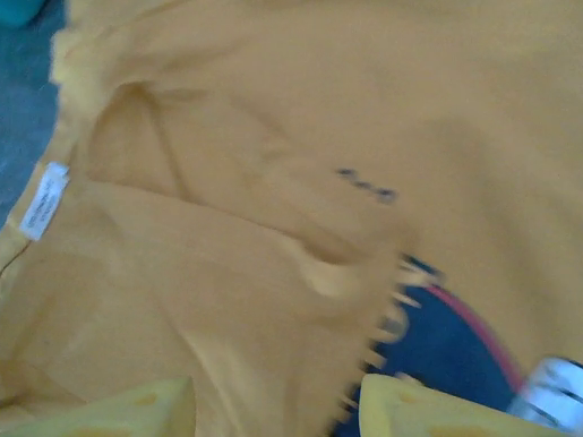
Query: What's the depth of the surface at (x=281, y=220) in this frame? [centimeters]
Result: 20.3 cm
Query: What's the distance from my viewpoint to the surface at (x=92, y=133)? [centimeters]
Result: 21.5 cm
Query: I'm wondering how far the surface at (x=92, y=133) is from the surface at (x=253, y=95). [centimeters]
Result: 8.2 cm
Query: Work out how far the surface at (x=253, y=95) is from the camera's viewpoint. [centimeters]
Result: 22.0 cm
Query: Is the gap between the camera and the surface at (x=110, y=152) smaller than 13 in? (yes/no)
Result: yes
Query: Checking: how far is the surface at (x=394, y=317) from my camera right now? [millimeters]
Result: 180 mm
